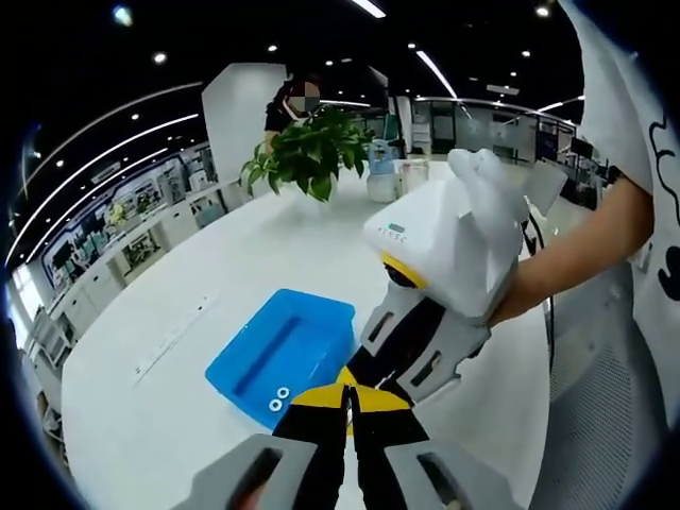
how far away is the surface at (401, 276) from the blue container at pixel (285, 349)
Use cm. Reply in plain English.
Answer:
From the blue container at pixel (285, 349) to the surface at (401, 276) it is 24.0 cm.
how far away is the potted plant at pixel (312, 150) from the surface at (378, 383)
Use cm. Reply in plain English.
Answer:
From the surface at (378, 383) to the potted plant at pixel (312, 150) it is 51.9 cm.
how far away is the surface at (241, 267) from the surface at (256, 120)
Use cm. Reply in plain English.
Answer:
From the surface at (256, 120) to the surface at (241, 267) it is 283.5 cm.
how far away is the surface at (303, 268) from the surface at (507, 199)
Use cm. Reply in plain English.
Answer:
From the surface at (507, 199) to the surface at (303, 268) it is 41.5 cm.
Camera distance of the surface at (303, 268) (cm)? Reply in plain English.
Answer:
The surface at (303, 268) appears at a camera distance of 45.4 cm.
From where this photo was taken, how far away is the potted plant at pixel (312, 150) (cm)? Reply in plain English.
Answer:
The estimated depth of the potted plant at pixel (312, 150) from the camera is 48.4 cm.
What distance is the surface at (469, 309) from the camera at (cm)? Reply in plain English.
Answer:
The range from the camera to the surface at (469, 309) is 9.4 cm.
